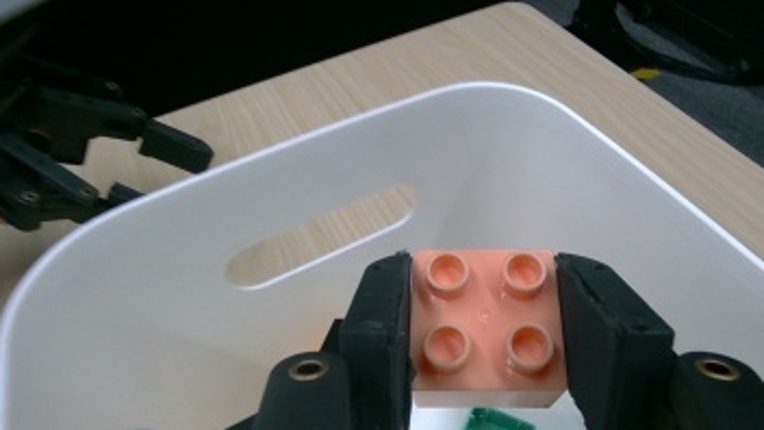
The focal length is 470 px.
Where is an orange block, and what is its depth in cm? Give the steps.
Location: (485, 309)
Opposite edges: (488, 250), (488, 405)
Size in the image = 405 - 250 = 155 px
Real size ≈ 3.5 cm
Distance = focal length × real size / size in the image = 470 × 3.5 / 155 = 10.6 cm
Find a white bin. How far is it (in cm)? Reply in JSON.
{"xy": [139, 344], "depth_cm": 16.3}
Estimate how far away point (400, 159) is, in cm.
18.4
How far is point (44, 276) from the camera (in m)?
0.128
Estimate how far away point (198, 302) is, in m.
0.181
